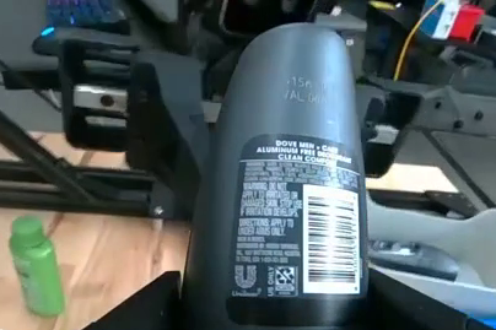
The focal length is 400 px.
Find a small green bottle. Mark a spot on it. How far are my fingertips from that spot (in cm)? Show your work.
Where the fingertips would meet: pixel (276, 284), depth ≈ 10.9 cm
Small green bottle: pixel (33, 252), depth ≈ 31.3 cm
Ahead = object depth − fingertip depth = 31.3 − 10.9 = 20.4 cm
Right of the fingertips ≈ -17.1 cm
Down from the fingertips ≈ 0.9 cm
Straight-line distance = √(ahead² + right² + down²) = √(20.4² + (-17.1)² + 0.9²) = 26.6 cm
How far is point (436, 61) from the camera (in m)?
3.180
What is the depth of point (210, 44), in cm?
20.6
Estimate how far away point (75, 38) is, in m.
0.170
